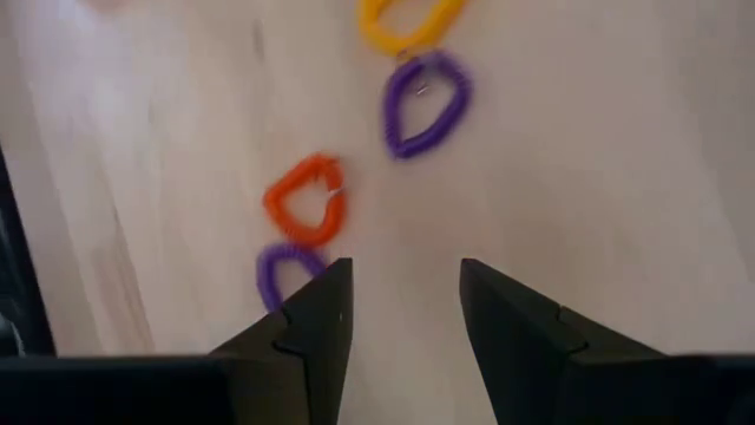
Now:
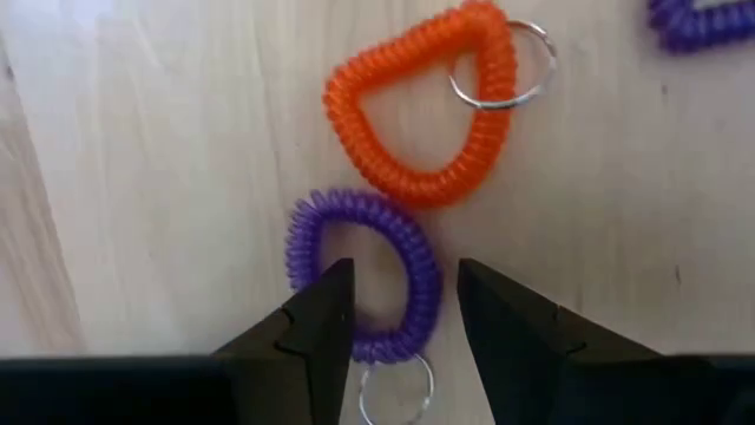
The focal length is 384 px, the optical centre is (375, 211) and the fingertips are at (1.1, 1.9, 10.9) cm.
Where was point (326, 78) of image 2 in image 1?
[262, 196]
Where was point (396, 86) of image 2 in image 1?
[293, 192]
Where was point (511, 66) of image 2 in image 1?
[336, 174]
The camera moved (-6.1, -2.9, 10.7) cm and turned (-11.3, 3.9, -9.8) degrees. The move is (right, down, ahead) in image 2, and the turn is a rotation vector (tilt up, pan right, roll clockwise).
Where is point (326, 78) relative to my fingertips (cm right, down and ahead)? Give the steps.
Match in image 1: (262, 196)
Lens distortion: small
Corrected for the turn = (262, 196) rotated by (11.3, -3.9, 9.8) degrees = (240, 95)
Shift in x = 240 - 326 = -86 px
Pixels from centre = 240 - 375 = -135 px
Depth = (focal length · move right - pixels from centre · move ahead) / shift = (384 · (-6.1) - (-135) · 10.7) / (-86) = (-2342.4 - (-1444.5)) / (-86) = -897.9 / (-86) = 10.4 cm
Right of the camera = (x - centre x) · depth / focal length = (326 - 375) · 10.4 / 384 = -1.3 cm
Down from the camera = (y - centre y) · depth / focal length = (78 - 211) · 10.4 / 384 = -3.6 cm
From the fingertips = (right, down, depth) - fingertips = (-1.3, -3.6, 10.4) - (1.1, 1.9, 10.9) = (-2.4, -5.5, -0.5) cm
If I closed now, would that point be between the fingertips? no
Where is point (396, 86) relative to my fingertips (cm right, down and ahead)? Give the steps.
Match in image 1: (293, 192)
Lens distortion: small
Corrected for the turn = (293, 192) rotated by (11.3, -3.9, 9.8) degrees = (273, 97)
Shift in x = 273 - 396 = -123 px
Pixels from centre = 273 - 375 = -102 px
Depth = (focal length · move right - pixels from centre · move ahead) / shift = (384 · (-6.1) - (-102) · 10.7) / (-123) = (-2342.4 - (-1091.4)) / (-123) = -1251 / (-123) = 10.2 cm
Right of the camera = (x - centre x) · depth / focal length = (396 - 375) · 10.2 / 384 = 0.6 cm
Down from the camera = (y - centre y) · depth / focal length = (86 - 211) · 10.2 / 384 = -3.3 cm
From the fingertips = (right, down, depth) - fingertips = (0.6, -3.3, 10.2) - (1.1, 1.9, 10.9) = (-0.5, -5.2, -0.7) cm
If I closed now, would that point be between the fingertips? no
